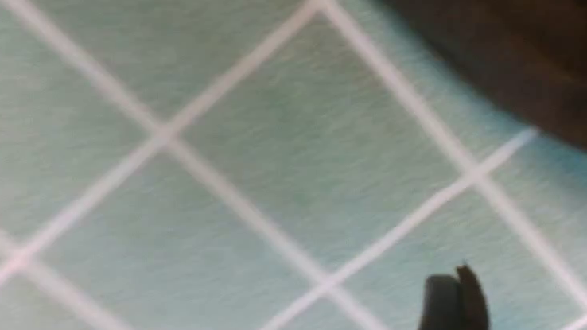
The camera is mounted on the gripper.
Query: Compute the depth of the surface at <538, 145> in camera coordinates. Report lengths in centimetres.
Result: Approximately 13.7 centimetres.
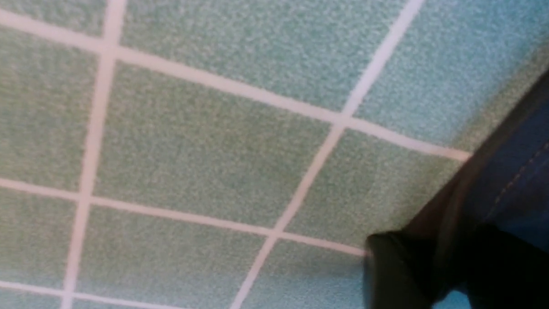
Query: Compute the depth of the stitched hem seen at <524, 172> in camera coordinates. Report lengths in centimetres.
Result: Approximately 9.7 centimetres.
